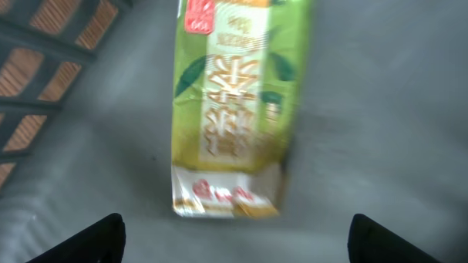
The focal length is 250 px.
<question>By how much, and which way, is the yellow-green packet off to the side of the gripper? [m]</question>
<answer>Right by 0.005 m</answer>
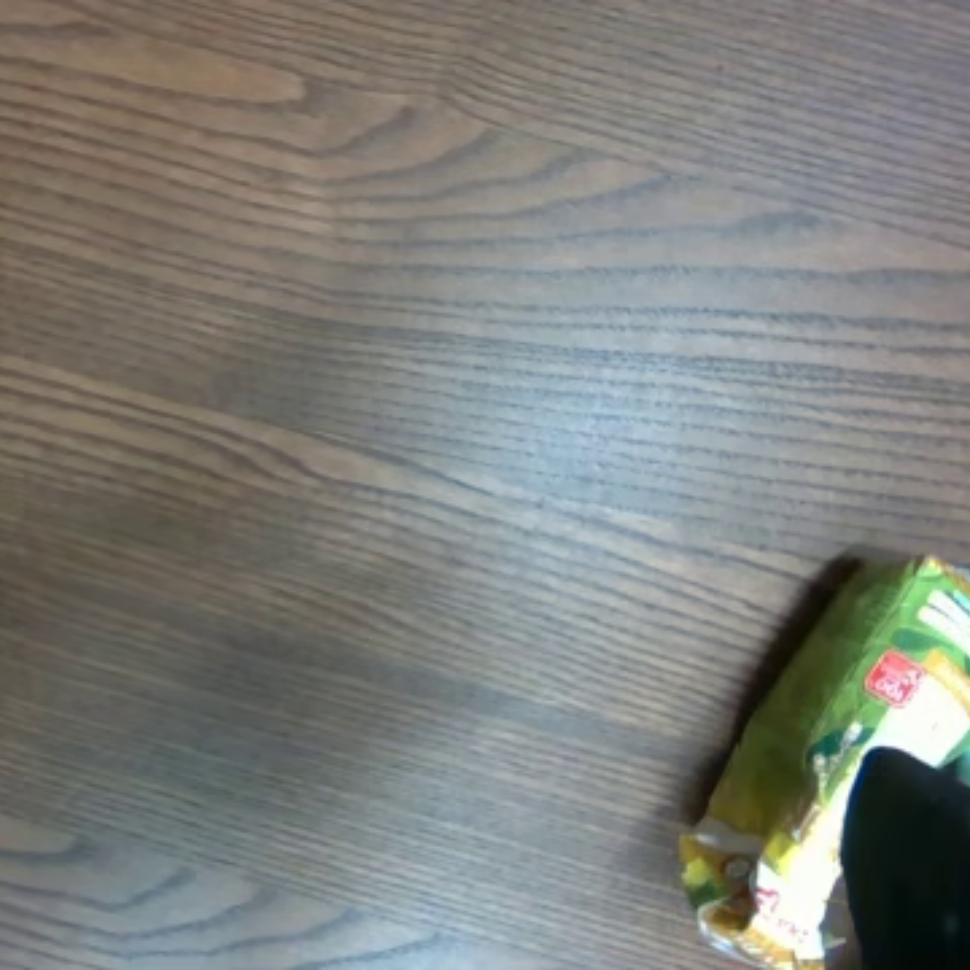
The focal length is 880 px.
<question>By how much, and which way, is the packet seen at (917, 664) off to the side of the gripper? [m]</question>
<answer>Right by 0.166 m</answer>
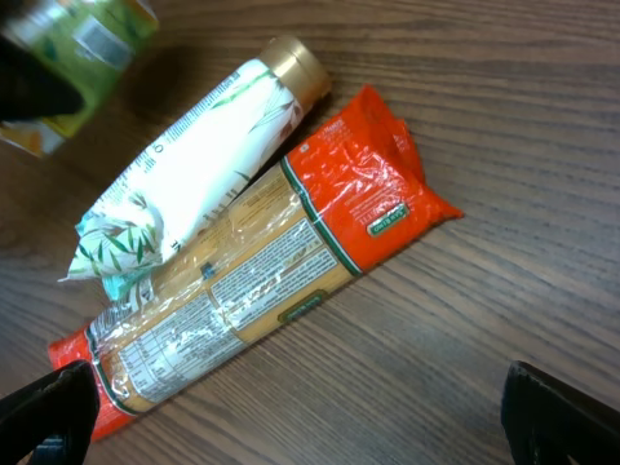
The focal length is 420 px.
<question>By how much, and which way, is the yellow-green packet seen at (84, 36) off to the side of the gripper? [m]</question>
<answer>Left by 0.138 m</answer>
